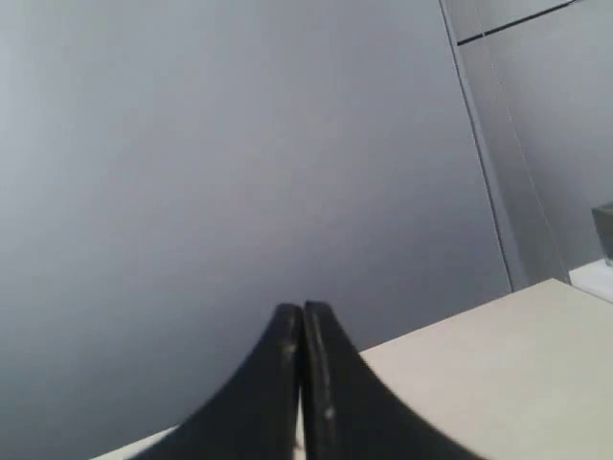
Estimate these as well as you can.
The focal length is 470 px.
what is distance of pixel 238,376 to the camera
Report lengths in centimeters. 8cm
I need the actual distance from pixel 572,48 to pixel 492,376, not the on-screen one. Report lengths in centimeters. 53cm
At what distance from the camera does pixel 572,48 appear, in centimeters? 74cm
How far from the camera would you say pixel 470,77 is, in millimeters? 810mm
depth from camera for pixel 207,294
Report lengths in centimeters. 80cm
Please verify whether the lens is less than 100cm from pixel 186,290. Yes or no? Yes
